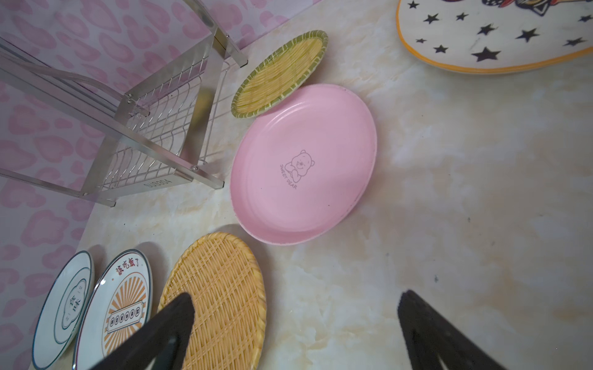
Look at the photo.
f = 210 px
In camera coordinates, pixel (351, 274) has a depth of 20 centimetres.
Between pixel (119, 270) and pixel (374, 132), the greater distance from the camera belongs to pixel (119, 270).
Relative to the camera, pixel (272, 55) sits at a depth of 38 centimetres.
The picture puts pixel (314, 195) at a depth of 25 centimetres.
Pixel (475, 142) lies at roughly 19 centimetres from the camera.
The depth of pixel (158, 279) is 34 centimetres.
